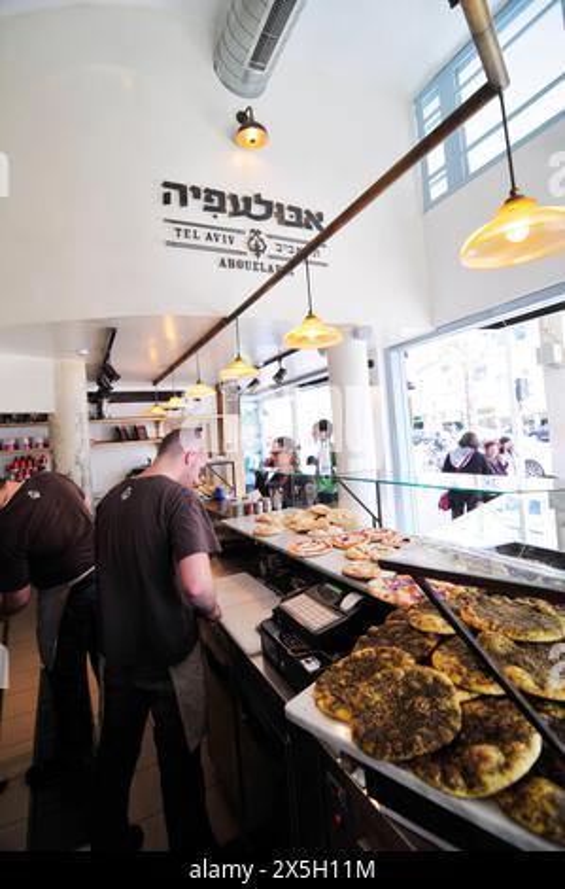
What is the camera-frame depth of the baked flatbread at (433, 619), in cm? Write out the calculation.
Edges: (416, 604), (447, 636)
Real span parallel to the image plane ≈ 12.5 cm
Apparent span = √((447 - 416)² + (636 - 604)²) = 45 px
Focal length ≈ 410 px
Distance from the camera = focal length · real span / apparent span = 410 · 12.5 / 45 = 113.9 cm
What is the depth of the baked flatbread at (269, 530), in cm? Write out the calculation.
Edges: (253, 530), (282, 531)
Real span parallel to the image plane ≈ 16.1 cm
Apparent span = √((282 - 253)² + (531 - 530)²) = 29 px
Distance from the camera = focal length · real span / apparent span = 410 · 16.1 / 29 = 227.6 cm
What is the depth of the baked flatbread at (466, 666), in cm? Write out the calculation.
Edges: (447, 639), (496, 695)
Real span parallel to the image plane ≈ 17.2 cm
Apparent span = √((496 - 447)² + (695 - 639)²) = 74 px
Distance from the camera = focal length · real span / apparent span = 410 · 17.2 / 74 = 95.3 cm
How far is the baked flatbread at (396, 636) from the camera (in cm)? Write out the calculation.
Edges: (366, 631), (438, 644)
Real span parallel to the image plane ≈ 20.2 cm
Apparent span = √((438 - 366)² + (644 - 631)²) = 73 px
Distance from the camera = focal length · real span / apparent span = 410 · 20.2 / 73 = 113.5 cm
